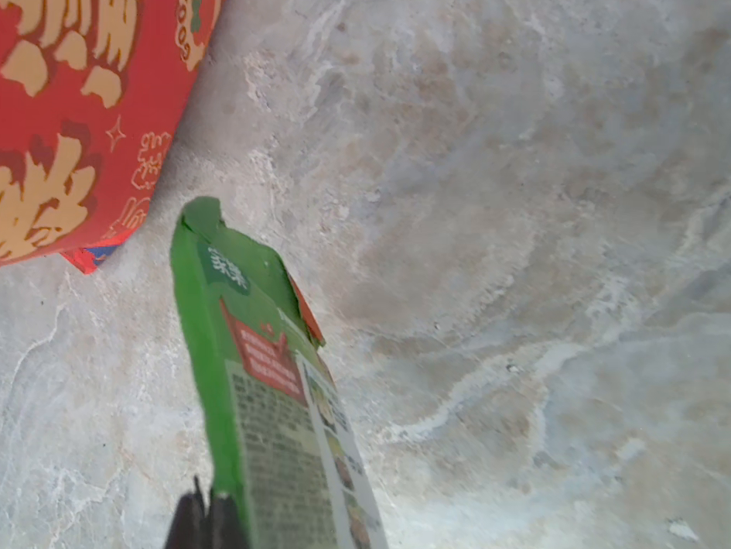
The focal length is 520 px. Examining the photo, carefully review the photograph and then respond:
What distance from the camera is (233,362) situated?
0.112 metres

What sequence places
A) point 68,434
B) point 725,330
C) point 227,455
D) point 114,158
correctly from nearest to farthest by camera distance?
1. point 227,455
2. point 114,158
3. point 725,330
4. point 68,434

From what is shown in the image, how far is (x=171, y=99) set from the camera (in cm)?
23.5

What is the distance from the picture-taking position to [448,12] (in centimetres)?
26.1

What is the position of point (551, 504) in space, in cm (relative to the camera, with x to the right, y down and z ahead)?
(7.1, 8.8, 25.8)

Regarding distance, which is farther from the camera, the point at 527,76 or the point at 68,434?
the point at 68,434

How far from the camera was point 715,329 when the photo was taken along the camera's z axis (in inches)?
9.75

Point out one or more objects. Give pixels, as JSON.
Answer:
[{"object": "green snack packet", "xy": [270, 398]}]

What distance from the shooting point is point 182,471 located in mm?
287

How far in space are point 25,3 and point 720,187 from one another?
0.259 m

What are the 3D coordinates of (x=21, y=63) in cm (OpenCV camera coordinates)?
(-10.5, -6.1, 13.5)

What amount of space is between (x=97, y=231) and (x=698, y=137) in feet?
0.823

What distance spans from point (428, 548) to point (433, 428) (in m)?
0.051

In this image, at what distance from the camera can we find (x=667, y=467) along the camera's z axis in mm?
251

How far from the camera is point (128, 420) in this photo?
29.3 cm

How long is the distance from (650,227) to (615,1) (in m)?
0.089

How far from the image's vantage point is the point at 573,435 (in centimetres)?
25.6

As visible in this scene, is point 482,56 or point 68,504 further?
point 68,504
